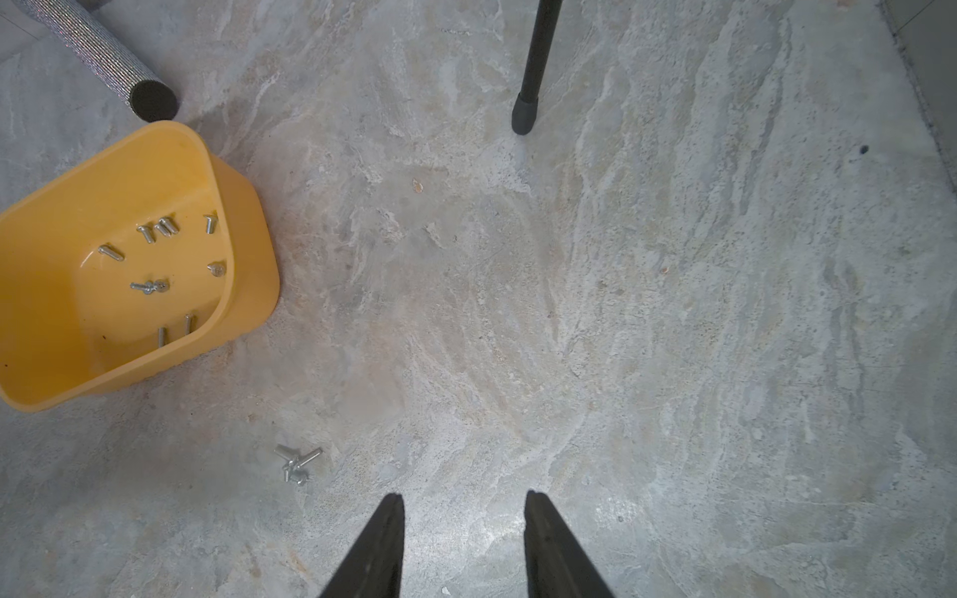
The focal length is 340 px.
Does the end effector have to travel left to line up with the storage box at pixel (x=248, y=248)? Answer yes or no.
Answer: yes
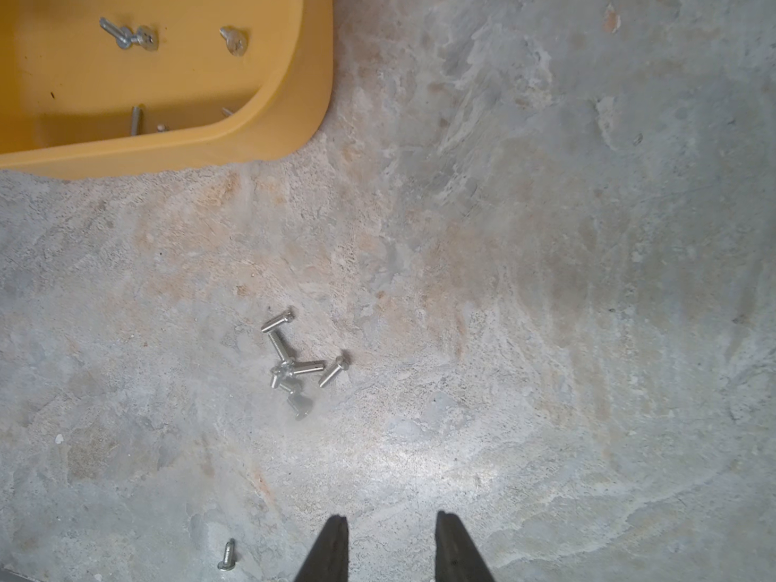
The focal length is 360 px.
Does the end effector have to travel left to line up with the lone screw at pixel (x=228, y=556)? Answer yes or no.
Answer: yes
